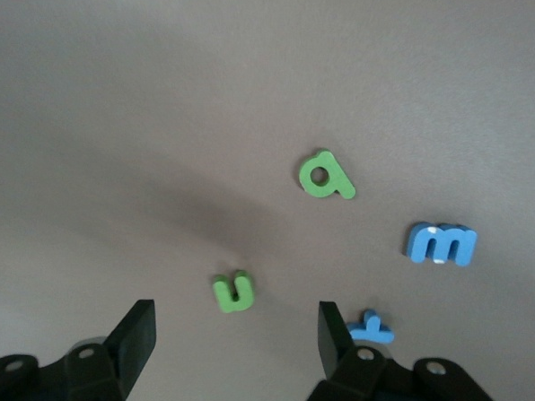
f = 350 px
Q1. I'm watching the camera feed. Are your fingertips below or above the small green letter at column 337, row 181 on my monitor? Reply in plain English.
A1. The fingertips appear below the small green letter at column 337, row 181 in the image.

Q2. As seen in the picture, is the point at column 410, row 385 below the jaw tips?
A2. Yes.

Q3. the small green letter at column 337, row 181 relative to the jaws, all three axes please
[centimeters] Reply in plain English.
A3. 5.6 cm right, 6.6 cm up and 4.2 cm forward to reach the small green letter at column 337, row 181.

